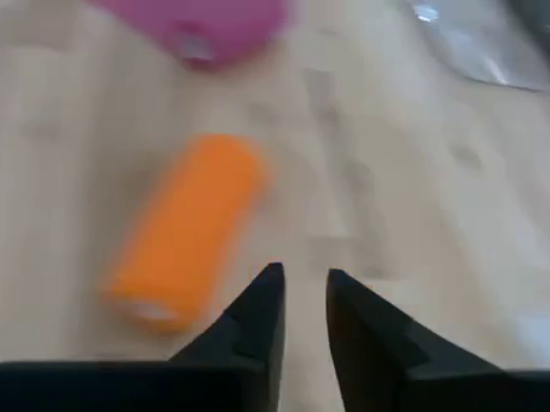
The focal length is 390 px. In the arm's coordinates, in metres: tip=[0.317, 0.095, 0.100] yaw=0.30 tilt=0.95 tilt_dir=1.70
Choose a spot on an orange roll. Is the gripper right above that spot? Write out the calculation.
Orange roll: pixel (166, 272)
Where the gripper would land: (243, 360)
Error right in the picture: about -0.042 m
Error up in the picture: about 0.028 m
Picture right, in the arm's axes = (cos(yaw), sin(yaw)) = (cos(0.30), sin(0.30)) = (0.955, 0.296)
Picture up, in the arm's axes = (-sin(yaw), cos(yaw)) = (-0.296, 0.955)
Move = error right * picture right + error up * picture up = -0.042 * (0.955, 0.296) + 0.028 * (-0.296, 0.955) = (-0.048, 0.014) m
New position = tip + move = (0.317, 0.095) + (-0.048, 0.014) = (0.269, 0.109) m
Length of the move = sqrt((-0.048)^2 + 0.014^2) = 0.050 m
Lined up (within 0.02 m)? 0.050 >= 0.02, so no
